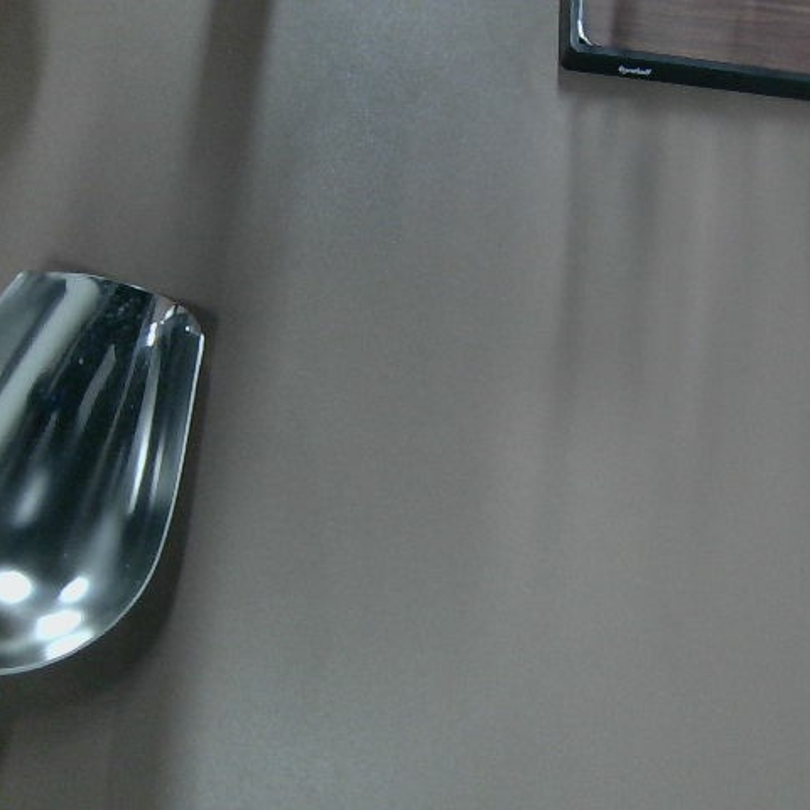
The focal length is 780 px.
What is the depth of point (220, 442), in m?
0.319
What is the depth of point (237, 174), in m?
0.327
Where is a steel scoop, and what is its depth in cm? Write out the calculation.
Pixel: (83, 361)
Endpoints: (86, 275), (86, 643)
Span in the image = 643 - 275 = 368 px
True span ≈ 13.6 cm
Distance = focal length × true span / span in the image = 780 × 13.6 / 368 = 28.8 cm
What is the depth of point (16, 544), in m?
0.277
